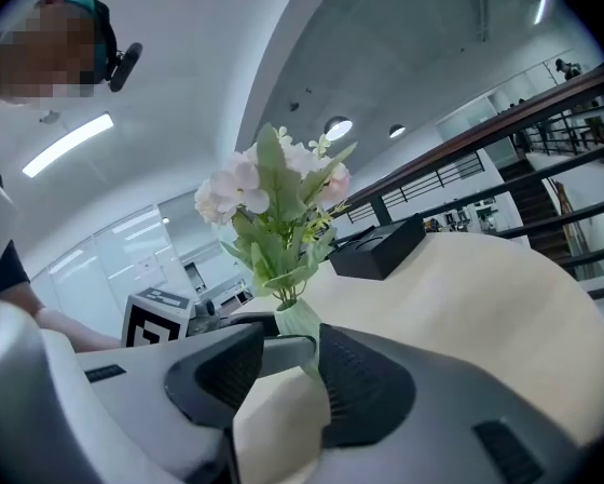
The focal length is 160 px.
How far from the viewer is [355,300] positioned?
1.205ft

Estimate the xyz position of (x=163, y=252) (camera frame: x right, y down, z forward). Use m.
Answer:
(-1.937, 0.148, 1.847)

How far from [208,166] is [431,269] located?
297.5cm

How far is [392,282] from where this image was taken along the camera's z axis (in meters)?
0.357

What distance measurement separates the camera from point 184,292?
1.891 metres

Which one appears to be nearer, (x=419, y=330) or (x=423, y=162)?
(x=419, y=330)

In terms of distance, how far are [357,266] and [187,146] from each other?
316.5 centimetres

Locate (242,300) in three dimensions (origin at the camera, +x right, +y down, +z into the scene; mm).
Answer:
(-1359, 1356, 3481)

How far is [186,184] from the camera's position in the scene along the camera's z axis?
6.886ft

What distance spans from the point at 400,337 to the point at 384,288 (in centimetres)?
15.5

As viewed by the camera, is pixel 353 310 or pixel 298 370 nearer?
pixel 298 370

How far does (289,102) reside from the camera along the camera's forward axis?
2.373 meters

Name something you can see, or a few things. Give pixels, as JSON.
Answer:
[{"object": "vase", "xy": [294, 325]}, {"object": "flowers", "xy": [266, 196]}]

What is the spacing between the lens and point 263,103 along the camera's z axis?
117.4 cm

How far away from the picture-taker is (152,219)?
6.029 ft

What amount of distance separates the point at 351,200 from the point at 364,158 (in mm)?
5346

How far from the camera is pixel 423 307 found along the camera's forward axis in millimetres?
232

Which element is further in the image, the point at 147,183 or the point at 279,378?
the point at 147,183
